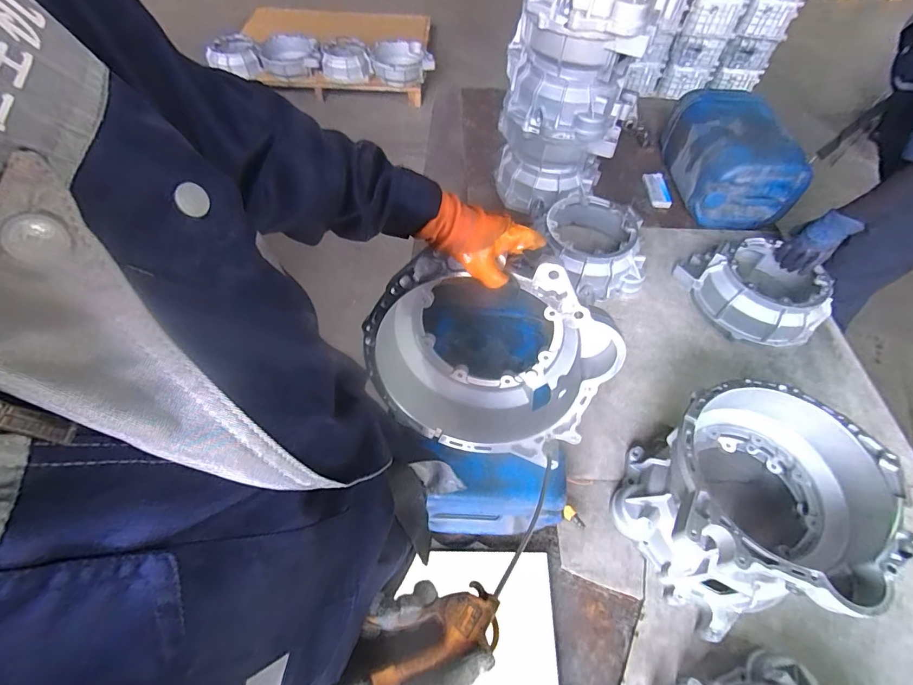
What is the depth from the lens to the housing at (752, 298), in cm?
111.3
